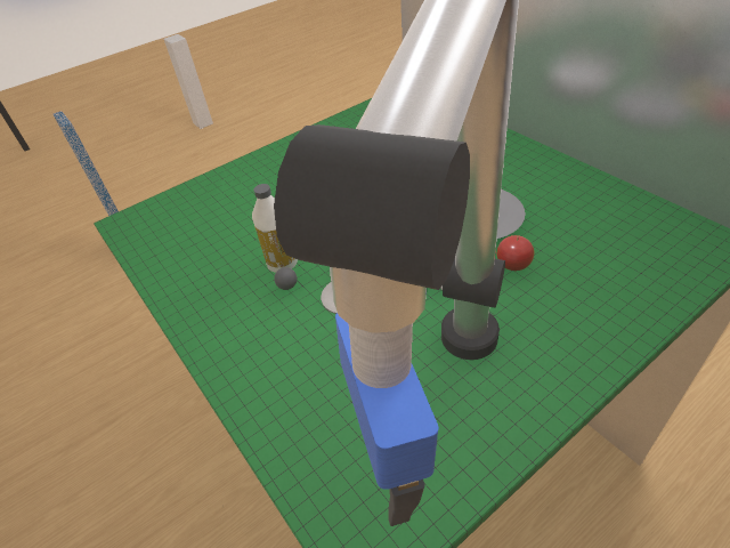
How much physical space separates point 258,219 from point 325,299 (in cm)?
19.9

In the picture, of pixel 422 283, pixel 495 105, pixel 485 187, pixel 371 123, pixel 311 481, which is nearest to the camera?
pixel 422 283

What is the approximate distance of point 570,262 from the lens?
1029 millimetres

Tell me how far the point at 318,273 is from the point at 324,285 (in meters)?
0.039

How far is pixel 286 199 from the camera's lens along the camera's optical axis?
0.253 m

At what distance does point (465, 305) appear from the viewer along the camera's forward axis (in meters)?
0.822

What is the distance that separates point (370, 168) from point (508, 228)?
2.976ft

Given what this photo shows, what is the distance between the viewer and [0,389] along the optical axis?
2.102 meters

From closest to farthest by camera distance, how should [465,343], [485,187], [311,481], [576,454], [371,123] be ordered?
[371,123], [485,187], [311,481], [465,343], [576,454]

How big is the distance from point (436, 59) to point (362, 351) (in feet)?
0.598

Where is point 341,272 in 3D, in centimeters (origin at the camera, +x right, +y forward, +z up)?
(-1.3, 28.3, 0.1)

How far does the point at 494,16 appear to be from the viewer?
36.7cm

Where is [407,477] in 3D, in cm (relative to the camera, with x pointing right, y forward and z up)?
(3.0, 36.1, -14.1)

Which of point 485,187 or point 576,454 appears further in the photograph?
point 576,454

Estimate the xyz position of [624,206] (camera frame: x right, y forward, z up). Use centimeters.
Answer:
(56.4, 113.4, 14.8)

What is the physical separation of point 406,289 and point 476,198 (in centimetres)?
39.2

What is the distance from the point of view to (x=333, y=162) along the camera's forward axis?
9.75 inches

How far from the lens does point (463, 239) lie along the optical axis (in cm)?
71.4

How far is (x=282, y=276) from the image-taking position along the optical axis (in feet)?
3.327

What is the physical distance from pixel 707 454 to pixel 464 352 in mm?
1298

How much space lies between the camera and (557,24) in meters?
1.140

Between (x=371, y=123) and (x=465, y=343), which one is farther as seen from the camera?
(x=465, y=343)
